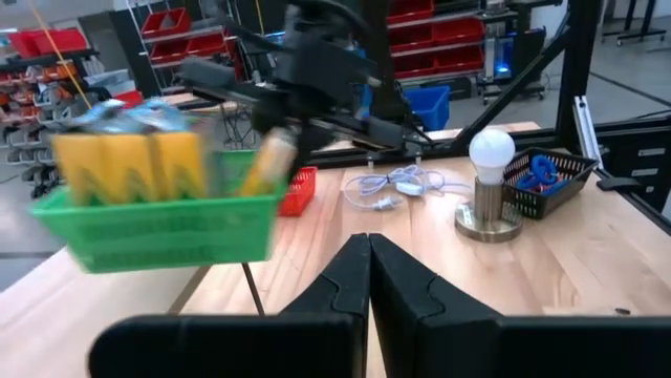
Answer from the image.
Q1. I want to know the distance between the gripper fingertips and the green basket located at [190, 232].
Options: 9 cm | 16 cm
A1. 16 cm

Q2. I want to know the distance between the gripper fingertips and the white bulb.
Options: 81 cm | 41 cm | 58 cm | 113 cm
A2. 41 cm

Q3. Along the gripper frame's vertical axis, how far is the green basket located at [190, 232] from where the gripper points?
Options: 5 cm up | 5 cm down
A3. 5 cm down

